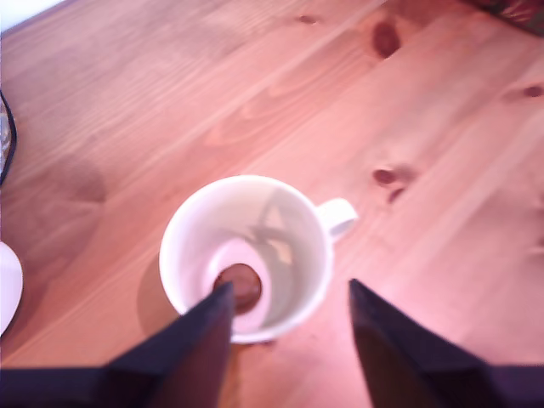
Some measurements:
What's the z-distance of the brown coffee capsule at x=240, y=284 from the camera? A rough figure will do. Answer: 25 centimetres
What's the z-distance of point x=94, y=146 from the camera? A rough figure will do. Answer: 28 centimetres
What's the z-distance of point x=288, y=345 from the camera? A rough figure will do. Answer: 24 centimetres
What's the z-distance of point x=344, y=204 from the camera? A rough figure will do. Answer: 21 centimetres
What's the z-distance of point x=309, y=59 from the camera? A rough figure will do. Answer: 33 centimetres
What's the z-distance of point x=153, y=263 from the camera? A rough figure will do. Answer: 25 centimetres
